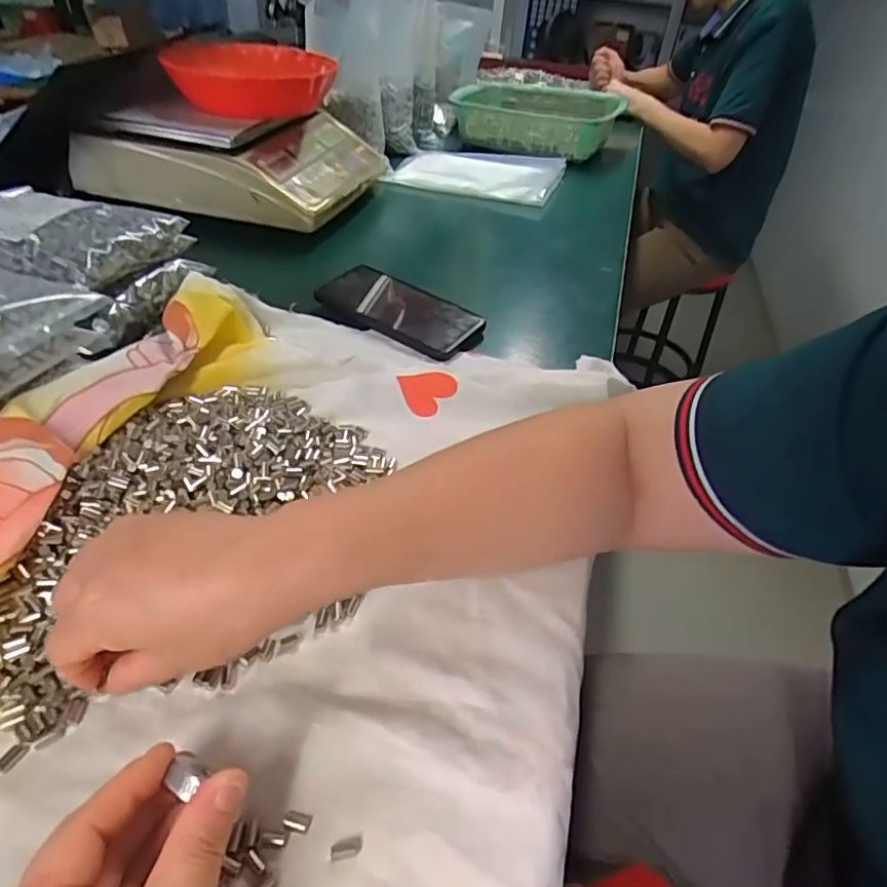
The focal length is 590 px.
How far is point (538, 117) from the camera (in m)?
1.069
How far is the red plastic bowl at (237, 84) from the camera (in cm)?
76.2
